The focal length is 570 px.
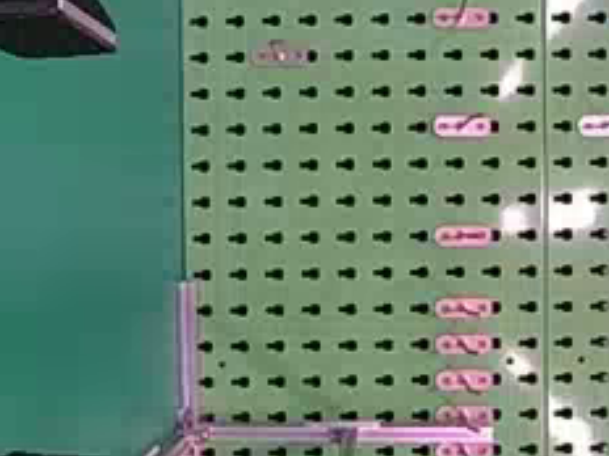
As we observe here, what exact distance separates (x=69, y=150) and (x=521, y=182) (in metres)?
0.54

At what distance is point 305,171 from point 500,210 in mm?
269

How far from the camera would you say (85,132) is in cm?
56.3

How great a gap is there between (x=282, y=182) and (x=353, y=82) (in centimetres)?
16.6

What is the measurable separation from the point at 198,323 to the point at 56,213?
32.6 cm

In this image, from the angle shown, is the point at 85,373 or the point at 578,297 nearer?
the point at 85,373

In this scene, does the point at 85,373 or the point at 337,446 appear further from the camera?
the point at 337,446

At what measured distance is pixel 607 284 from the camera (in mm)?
722

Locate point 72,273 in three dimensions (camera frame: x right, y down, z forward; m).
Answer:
(-0.202, 0.042, 0.531)

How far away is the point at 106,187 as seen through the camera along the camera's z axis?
23.47 inches

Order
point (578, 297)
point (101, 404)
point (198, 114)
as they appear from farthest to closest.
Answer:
1. point (198, 114)
2. point (578, 297)
3. point (101, 404)

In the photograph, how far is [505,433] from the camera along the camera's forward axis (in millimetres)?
736

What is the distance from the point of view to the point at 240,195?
792 mm

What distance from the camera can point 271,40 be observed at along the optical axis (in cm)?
79.2

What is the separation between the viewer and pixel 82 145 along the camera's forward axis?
556 millimetres

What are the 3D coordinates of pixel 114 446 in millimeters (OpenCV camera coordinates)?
(-191, 224, 596)

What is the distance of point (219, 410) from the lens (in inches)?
31.10

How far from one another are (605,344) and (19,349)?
0.69 m

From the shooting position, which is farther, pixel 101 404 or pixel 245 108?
pixel 245 108

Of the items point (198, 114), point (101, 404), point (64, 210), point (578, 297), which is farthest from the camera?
point (198, 114)

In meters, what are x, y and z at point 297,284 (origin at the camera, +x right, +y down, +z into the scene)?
(-0.006, 0.077, 0.779)

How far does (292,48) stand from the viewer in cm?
78.8

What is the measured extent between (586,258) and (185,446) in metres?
0.58
